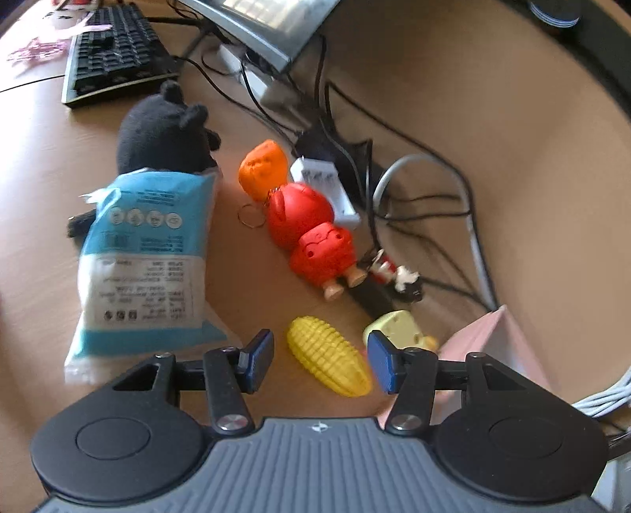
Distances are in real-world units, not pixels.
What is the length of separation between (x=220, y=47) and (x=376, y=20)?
269mm

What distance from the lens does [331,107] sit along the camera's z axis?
1.193 ft

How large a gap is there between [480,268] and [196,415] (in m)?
0.27

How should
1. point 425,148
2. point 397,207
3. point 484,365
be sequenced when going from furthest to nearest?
point 397,207 > point 425,148 > point 484,365

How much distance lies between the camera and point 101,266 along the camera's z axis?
10.8 centimetres

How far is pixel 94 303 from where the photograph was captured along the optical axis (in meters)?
0.10

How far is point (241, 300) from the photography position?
7.46 inches

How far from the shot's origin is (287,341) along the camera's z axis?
18.7 centimetres

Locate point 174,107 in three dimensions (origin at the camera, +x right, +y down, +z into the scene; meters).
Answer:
(-0.096, -0.108, 0.158)

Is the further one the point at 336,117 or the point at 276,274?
the point at 336,117

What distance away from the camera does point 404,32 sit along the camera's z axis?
0.26 m

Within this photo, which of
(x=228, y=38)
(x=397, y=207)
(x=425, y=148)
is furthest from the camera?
(x=228, y=38)

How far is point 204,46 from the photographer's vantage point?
37.0 cm

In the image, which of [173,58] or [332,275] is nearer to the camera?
[332,275]

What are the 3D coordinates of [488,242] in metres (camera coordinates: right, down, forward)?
(0.184, -0.029, 0.287)

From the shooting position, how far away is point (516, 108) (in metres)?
0.22

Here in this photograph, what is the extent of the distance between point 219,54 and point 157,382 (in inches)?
20.15

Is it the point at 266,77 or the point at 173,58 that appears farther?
the point at 266,77

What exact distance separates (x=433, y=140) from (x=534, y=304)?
21.6 centimetres

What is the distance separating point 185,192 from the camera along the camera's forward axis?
146 millimetres

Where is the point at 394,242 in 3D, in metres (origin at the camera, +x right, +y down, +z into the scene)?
(0.081, -0.030, 0.316)

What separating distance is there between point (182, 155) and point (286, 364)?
14.7 cm

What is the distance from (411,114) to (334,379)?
11.58 inches
